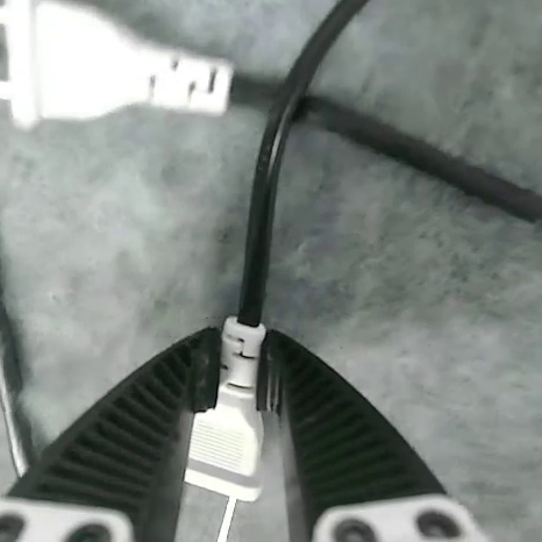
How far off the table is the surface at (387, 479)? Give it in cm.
4.4
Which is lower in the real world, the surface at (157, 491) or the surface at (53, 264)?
surface at (53, 264)
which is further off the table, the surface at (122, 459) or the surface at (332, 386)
surface at (122, 459)
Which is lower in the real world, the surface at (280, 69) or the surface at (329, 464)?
surface at (280, 69)
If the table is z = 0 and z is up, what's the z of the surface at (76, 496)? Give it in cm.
4.9
